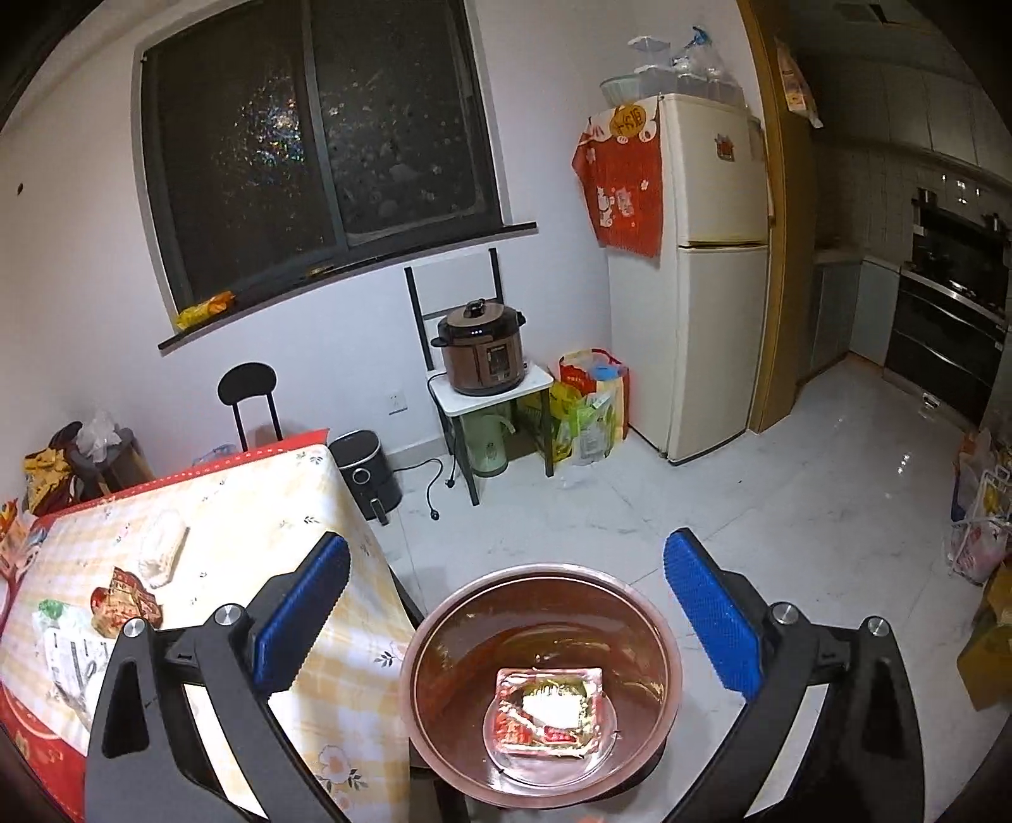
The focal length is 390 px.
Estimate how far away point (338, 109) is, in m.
1.051
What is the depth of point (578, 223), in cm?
149.6
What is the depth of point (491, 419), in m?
1.499
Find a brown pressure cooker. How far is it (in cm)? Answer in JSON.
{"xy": [479, 335], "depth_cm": 118.0}
